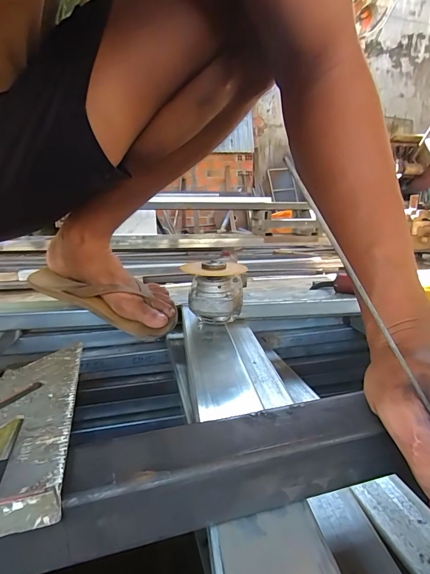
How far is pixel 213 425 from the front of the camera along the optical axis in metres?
0.21

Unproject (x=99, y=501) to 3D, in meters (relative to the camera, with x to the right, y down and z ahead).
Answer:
(-0.054, 0.101, 0.162)

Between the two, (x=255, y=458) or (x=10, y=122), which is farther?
(x=10, y=122)

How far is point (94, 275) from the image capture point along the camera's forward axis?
1.686 feet

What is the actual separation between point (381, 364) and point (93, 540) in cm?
18.8

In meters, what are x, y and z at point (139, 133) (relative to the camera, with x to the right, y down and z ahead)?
(-0.083, -0.168, 0.379)

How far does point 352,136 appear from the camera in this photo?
27.1 cm

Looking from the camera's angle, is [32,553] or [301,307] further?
[301,307]

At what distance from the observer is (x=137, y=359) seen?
0.62 m

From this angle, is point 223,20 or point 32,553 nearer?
point 32,553

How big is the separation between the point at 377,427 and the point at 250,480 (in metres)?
0.08

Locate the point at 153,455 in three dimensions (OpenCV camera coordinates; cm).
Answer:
(-3.3, 9.0, 18.4)

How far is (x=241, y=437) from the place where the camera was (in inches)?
7.78

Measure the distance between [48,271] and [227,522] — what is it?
499 millimetres

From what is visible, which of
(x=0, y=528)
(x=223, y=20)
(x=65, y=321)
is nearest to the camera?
(x=0, y=528)

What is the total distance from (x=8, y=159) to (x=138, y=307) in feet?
0.79

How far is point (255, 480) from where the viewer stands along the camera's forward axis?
0.18 m

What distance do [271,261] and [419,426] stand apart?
238.2 cm

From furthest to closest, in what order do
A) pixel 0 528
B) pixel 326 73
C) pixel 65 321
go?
pixel 65 321 → pixel 326 73 → pixel 0 528

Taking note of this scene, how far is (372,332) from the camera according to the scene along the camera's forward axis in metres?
0.25

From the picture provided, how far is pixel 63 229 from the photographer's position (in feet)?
1.71

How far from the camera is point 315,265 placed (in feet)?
7.53

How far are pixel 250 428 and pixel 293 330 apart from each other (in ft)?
1.70
